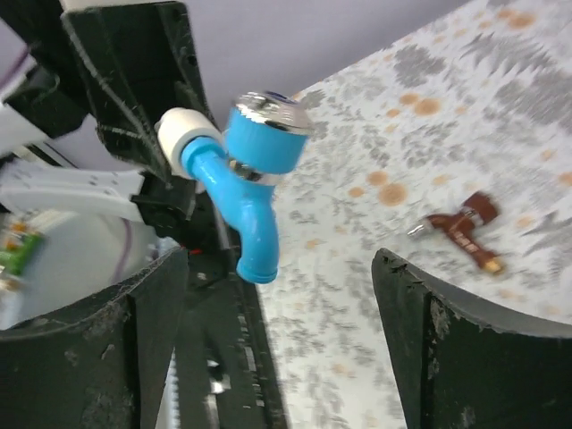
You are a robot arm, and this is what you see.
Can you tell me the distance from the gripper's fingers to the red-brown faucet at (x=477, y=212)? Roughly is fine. 35 cm
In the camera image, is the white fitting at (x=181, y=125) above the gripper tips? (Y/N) Y
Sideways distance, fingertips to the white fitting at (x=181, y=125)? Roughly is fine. Left by 6 cm
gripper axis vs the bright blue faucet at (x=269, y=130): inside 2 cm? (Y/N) N
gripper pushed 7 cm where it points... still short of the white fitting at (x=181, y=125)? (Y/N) Y
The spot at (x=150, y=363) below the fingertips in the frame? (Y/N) Y
